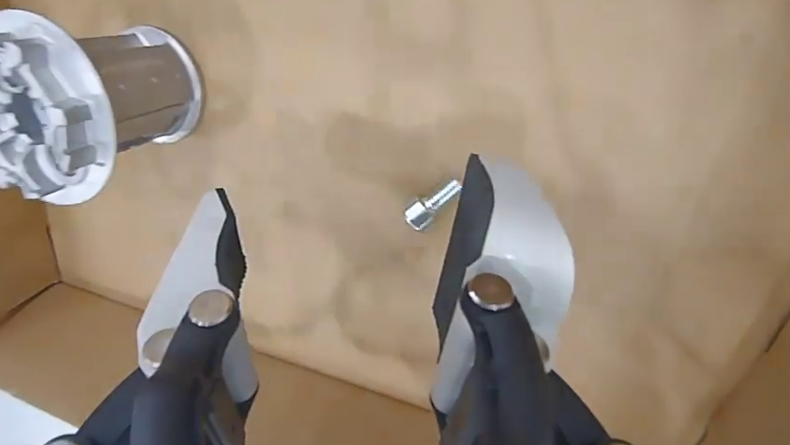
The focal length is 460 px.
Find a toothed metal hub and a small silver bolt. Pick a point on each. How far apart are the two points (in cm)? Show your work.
Toothed metal hub: at (53, 105), depth ~ 11.7 cm
Small silver bolt: at (431, 205), depth ~ 15.5 cm
Offset in the image plane ~ 10.8 cm
Depth offset = 15.5 - 11.7 = 3.8 cm
Distance = sqrt(offset in the image plane**2 + depth offset**2) = sqrt(10.8**2 + 3.8**2) = 11.4 cm
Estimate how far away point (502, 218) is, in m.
0.093
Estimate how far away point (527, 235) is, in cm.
9.0
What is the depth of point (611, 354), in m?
0.157
